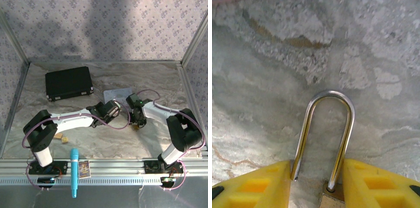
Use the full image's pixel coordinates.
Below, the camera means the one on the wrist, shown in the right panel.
Input: Before approaching the brass padlock @ column 329, row 202, how far must I move horizontally and vertically to be lined up (millimeters)? Leave out the unit. Positive means left and down.
Output: -8, 22
